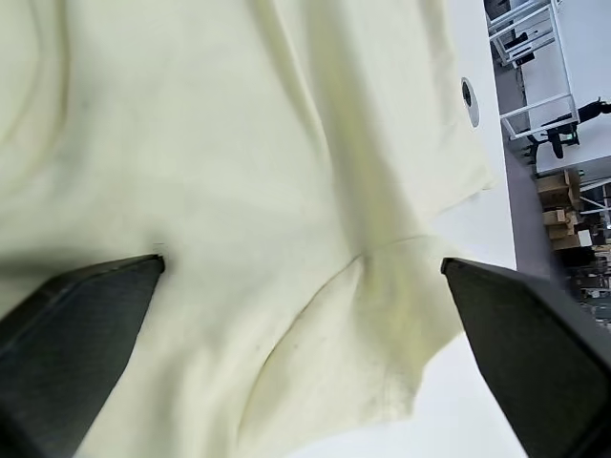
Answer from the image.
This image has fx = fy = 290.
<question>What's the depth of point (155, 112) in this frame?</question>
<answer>~3.8 in.</answer>
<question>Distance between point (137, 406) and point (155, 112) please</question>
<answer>~3.6 in.</answer>
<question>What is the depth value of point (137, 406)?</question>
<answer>~3.3 in.</answer>
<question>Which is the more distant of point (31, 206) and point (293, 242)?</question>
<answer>Point (293, 242).</answer>
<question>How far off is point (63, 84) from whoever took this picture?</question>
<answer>~3.3 in.</answer>
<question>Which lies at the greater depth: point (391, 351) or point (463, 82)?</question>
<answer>Point (463, 82).</answer>
